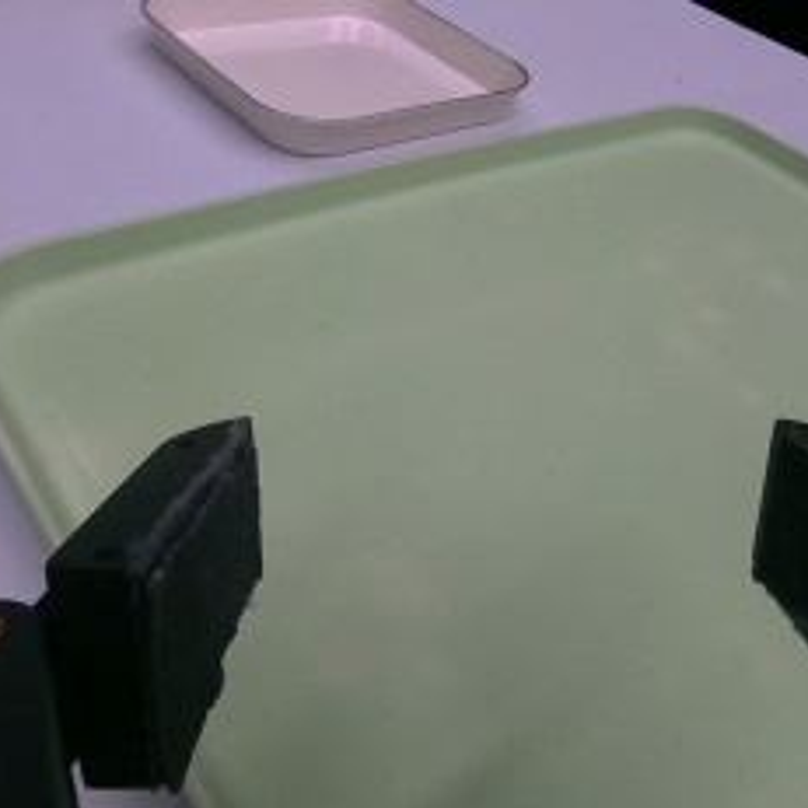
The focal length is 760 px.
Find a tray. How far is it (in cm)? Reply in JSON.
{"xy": [344, 75], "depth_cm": 38.9}
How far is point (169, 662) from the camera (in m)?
0.069
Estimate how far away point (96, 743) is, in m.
0.067
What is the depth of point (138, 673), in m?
0.065
